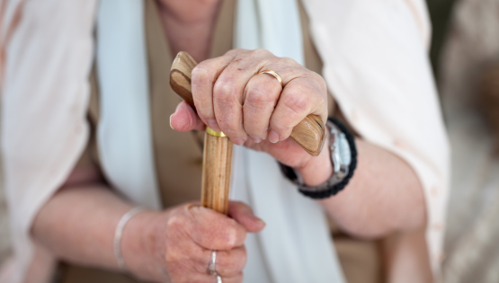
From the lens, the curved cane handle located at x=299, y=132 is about 32.5 centimeters away.
